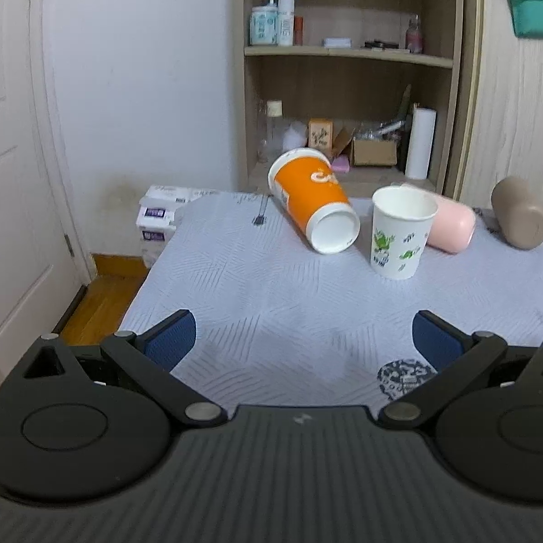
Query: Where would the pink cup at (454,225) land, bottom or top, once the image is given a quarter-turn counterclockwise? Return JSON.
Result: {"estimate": "top"}
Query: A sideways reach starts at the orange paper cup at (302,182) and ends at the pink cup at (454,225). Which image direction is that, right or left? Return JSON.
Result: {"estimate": "right"}
